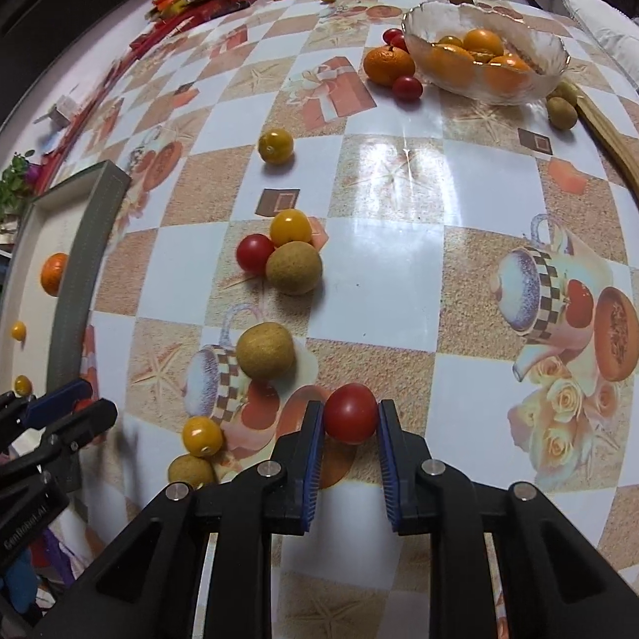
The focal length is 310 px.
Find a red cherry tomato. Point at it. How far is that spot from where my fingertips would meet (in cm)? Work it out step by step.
Where the fingertips would meet: at (351, 417), depth ≈ 12.9 cm
Red cherry tomato: at (351, 408), depth ≈ 10.8 cm
Forward = object depth − fingertip depth = 10.8 − 12.9 = -2.1 cm
Right of the fingertips ≈ 0.0 cm
Down from the fingertips ≈ -1.0 cm
Straight-line distance = √(forward² + right² + down²) = √((-2.1)² + 0.0² + (-1.0)²) = 2.3 cm
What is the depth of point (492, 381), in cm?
13.2
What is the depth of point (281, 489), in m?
0.069
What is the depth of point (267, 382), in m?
0.150
